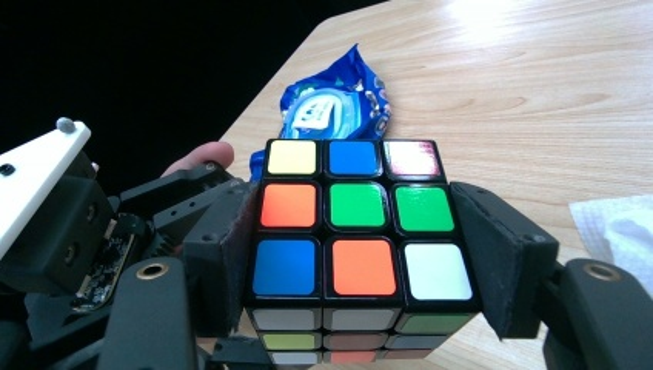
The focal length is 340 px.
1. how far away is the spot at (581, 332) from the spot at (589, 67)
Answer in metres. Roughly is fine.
0.28 m
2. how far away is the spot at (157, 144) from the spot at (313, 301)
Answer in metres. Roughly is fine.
0.95 m
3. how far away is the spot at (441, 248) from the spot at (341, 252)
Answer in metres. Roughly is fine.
0.03 m
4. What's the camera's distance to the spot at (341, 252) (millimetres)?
87 mm
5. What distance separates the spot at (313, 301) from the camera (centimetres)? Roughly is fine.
8 cm
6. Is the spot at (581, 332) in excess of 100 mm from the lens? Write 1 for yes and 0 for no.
0
